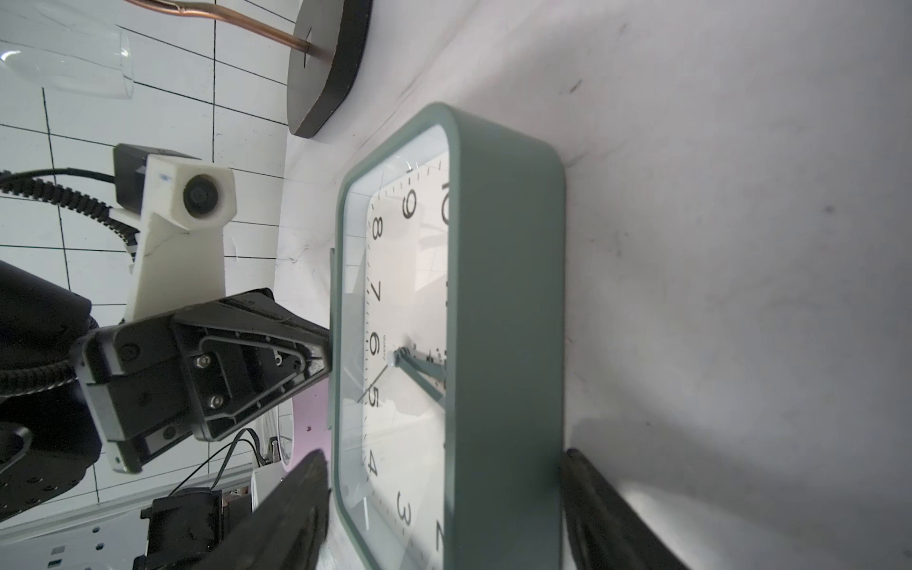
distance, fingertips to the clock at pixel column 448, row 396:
1.2 inches
